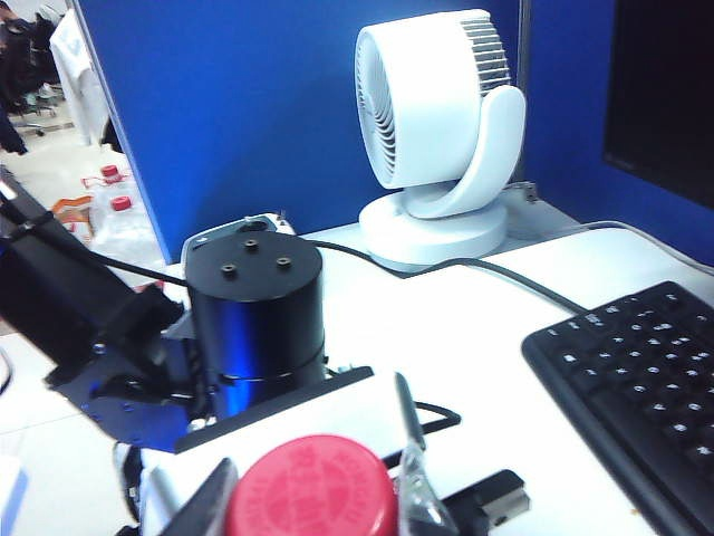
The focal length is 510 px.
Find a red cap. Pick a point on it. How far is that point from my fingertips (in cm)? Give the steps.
Where the fingertips would meet: at (315, 463), depth ≈ 9.6 cm
Red cap: at (320, 485), depth ≈ 8.5 cm
Forward = object depth - fingertip depth = 8.5 - 9.6 = -1.1 cm
Right of the fingertips ≈ 0.2 cm
Down from the fingertips ≈ -0.1 cm
Total distance = √(forward² + right² + down²) = √((-1.1)² + 0.2² + (-0.1)²) = 1.1 cm
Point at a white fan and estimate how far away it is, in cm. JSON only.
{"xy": [442, 111], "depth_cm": 56.1}
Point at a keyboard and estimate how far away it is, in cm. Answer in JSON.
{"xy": [626, 367], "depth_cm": 38.4}
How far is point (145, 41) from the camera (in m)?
0.649
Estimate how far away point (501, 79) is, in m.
0.571
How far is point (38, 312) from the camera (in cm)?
26.8
